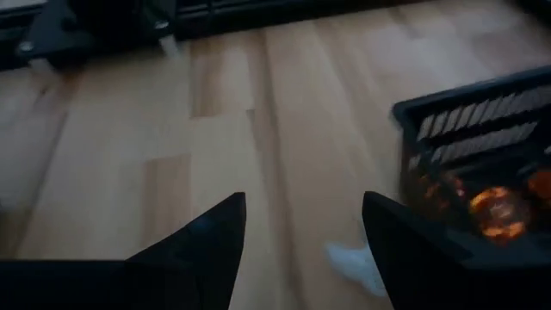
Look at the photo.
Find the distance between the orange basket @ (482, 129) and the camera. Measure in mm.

Roughly 148 mm.

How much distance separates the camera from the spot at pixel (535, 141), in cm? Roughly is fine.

Roughly 16 cm.

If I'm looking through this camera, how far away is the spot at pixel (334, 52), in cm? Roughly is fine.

Estimated at 23 cm.

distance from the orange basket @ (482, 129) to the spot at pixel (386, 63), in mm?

That's roughly 97 mm.

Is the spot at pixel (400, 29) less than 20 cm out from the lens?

No.

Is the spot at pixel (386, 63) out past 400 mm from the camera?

No.

